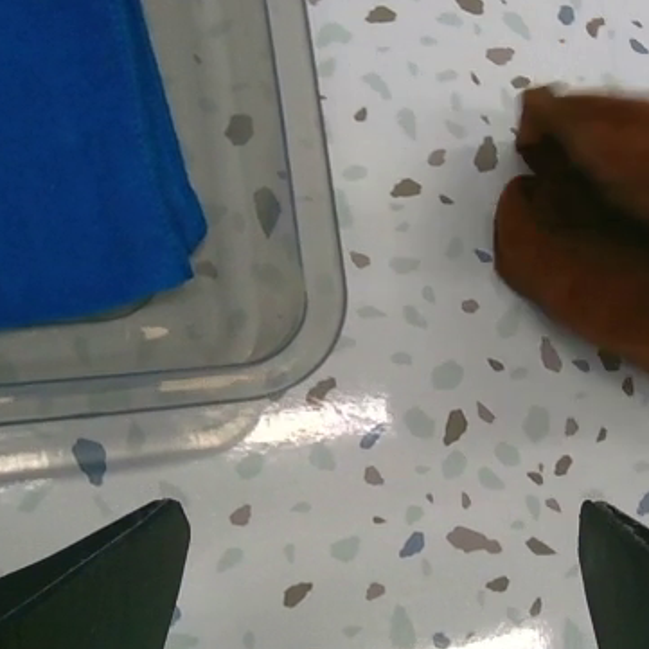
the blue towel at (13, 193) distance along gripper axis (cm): 18.7
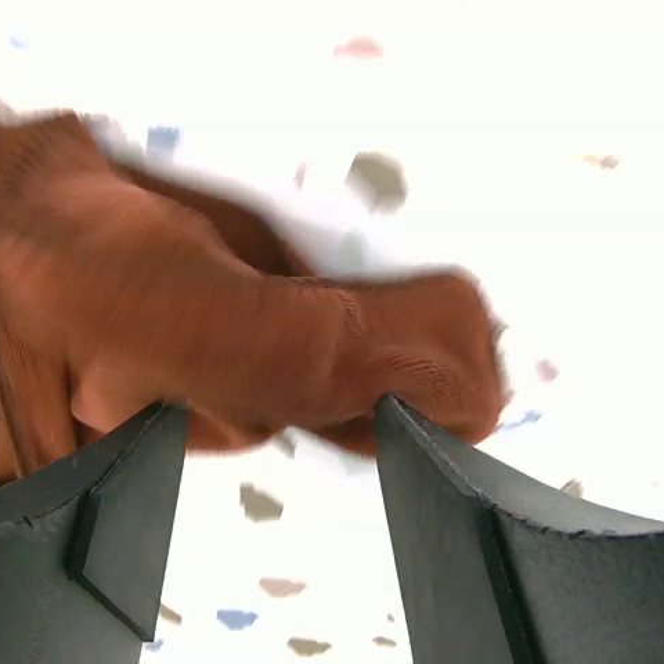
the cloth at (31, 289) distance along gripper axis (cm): 3.2
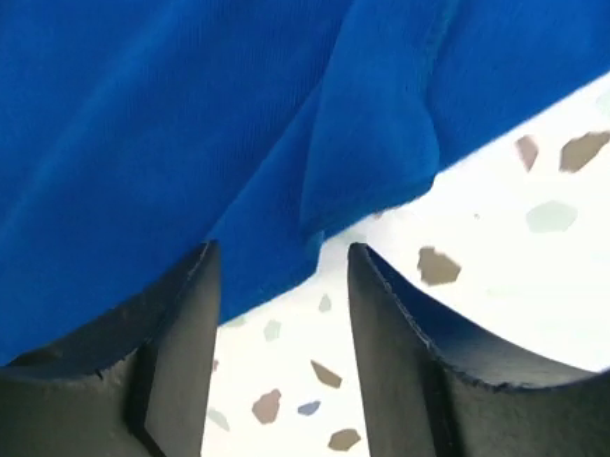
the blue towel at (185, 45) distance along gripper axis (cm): 7.6
